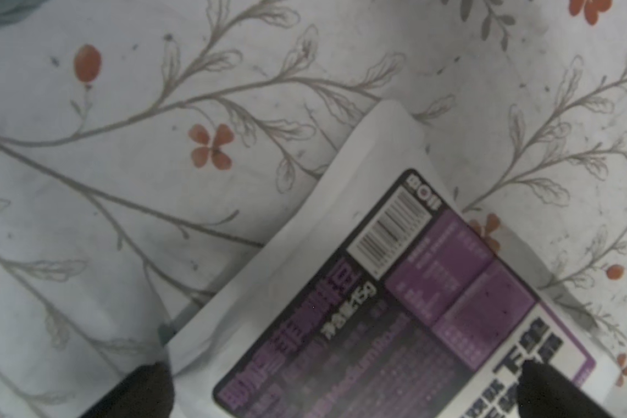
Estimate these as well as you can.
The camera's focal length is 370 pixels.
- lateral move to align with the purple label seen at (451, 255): 3 centimetres to the right
